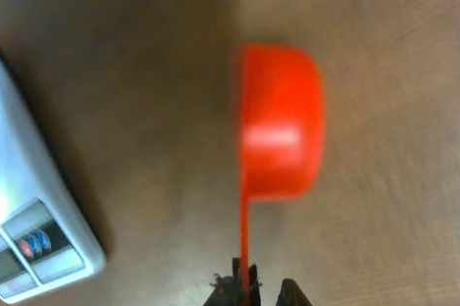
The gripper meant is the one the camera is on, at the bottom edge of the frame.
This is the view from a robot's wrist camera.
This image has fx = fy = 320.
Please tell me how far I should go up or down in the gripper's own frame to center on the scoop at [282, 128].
Up by 35 mm.
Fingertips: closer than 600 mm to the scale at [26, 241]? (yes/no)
Yes.
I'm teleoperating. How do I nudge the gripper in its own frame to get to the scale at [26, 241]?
Left by 179 mm, then down by 73 mm, then forward by 125 mm.
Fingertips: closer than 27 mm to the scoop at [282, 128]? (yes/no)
No.
